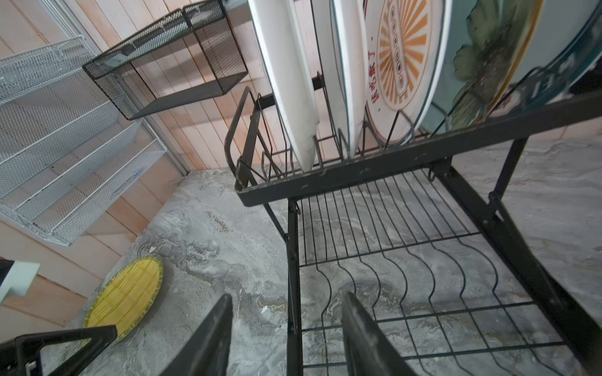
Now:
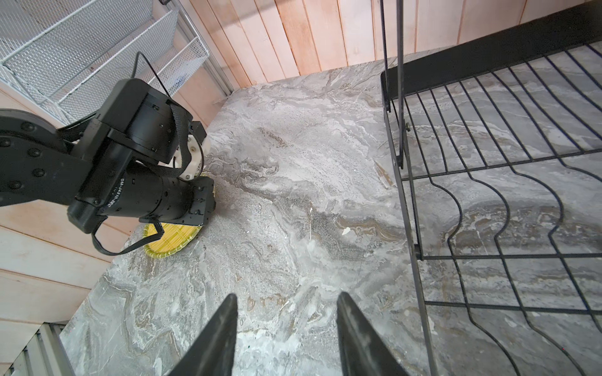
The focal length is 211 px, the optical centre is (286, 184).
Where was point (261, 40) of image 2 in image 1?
[213, 139]
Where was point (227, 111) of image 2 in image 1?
[182, 192]
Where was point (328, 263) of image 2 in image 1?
[248, 340]
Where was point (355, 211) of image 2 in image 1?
[272, 291]
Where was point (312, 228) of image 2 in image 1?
[240, 308]
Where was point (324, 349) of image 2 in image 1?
out of view
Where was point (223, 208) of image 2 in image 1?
[167, 292]
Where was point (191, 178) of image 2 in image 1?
moved
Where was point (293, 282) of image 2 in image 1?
hidden
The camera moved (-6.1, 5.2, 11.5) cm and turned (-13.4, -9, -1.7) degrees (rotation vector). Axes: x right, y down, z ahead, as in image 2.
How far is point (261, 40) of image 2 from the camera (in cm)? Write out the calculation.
Match in image 1: (213, 139)
Lens distortion: small, but non-square pixels can throw off triangulation
Estimated depth: about 55.9 cm
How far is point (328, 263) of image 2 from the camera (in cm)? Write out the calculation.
Match in image 1: (248, 340)
Lens distortion: small, but non-square pixels can throw off triangulation
Estimated depth: about 26.4 cm
